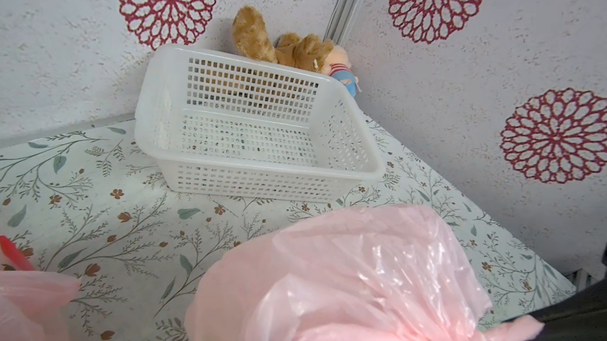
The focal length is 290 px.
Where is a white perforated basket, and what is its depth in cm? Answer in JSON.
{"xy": [244, 127], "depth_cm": 55.6}
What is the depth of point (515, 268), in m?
0.53
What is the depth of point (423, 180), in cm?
61.4
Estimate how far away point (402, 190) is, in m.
0.57
